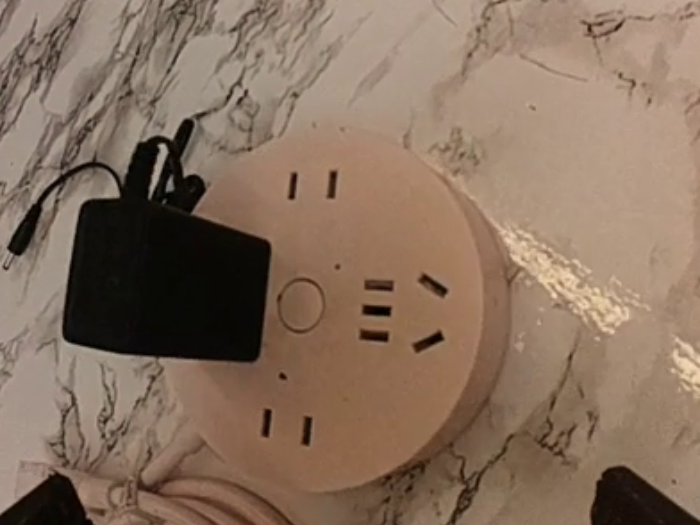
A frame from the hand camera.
Is the claim 'the black adapter plug is not on the left side of the photo' correct?
A: no
B: yes
Answer: A: no
Measuring sideways from the black adapter plug, which edge of the frame, right or left, could a ruler reach only in the longest distance?
A: left
B: right
Answer: B: right
